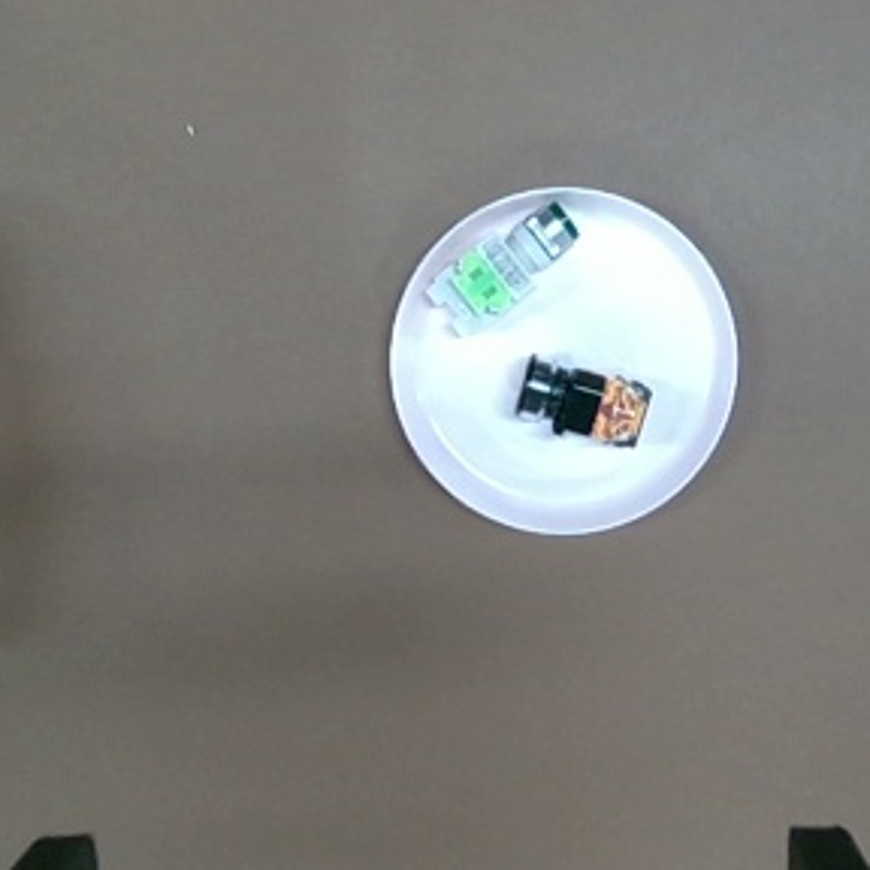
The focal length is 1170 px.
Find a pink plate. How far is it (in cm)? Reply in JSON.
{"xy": [454, 439], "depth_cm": 64.3}
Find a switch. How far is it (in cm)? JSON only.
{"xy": [584, 403], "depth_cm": 61.7}
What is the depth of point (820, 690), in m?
0.659
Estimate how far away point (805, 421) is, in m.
0.642
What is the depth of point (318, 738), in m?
0.669
